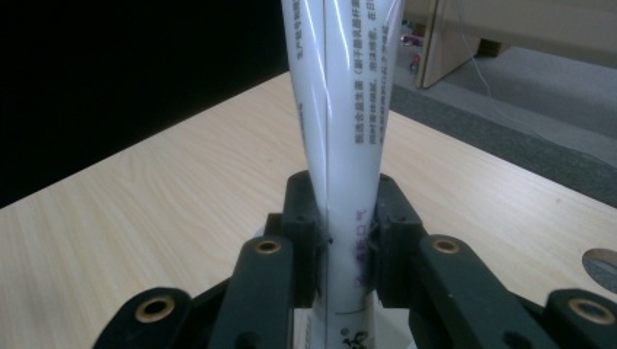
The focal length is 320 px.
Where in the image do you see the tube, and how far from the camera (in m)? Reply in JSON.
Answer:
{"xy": [342, 146], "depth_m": 0.078}

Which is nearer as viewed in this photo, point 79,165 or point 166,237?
point 166,237

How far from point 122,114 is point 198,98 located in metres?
0.14

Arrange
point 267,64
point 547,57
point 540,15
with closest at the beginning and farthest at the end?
point 267,64 < point 540,15 < point 547,57

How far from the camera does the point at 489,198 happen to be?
36.1 cm

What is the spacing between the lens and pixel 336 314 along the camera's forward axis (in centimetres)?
8.7

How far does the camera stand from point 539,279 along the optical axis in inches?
11.43

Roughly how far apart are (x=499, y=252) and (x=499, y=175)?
115 mm

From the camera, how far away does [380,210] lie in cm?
8.2

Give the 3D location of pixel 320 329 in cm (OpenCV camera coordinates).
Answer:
(0.4, 4.4, 8.9)

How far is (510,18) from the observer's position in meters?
1.27

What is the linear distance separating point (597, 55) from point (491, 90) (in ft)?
1.64

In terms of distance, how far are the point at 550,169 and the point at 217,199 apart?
4.434 ft

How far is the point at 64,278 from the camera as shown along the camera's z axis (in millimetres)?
326

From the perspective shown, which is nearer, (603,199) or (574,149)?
(603,199)

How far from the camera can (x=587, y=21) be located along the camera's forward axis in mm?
1110

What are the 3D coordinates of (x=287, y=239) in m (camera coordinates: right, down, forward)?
(-0.005, 0.015, 0.072)

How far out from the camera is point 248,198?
38.9 centimetres
